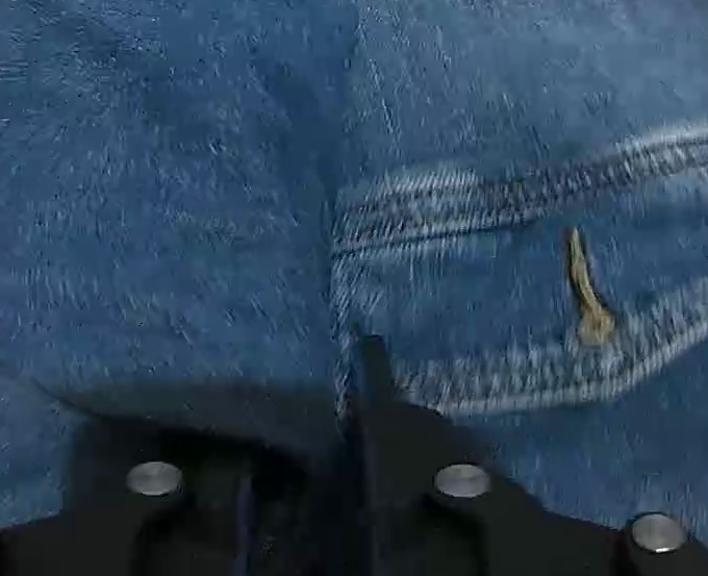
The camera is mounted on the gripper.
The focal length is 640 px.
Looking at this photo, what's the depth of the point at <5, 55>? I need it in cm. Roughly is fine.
approx. 12 centimeters

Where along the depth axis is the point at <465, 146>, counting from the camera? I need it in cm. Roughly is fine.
approx. 15 centimeters

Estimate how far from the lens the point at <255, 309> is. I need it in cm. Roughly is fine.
approx. 13 centimeters

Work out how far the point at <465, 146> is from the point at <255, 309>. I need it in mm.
approx. 65 millimeters

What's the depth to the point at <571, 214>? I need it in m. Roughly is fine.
approx. 0.14 meters

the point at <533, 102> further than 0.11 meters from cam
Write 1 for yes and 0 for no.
1

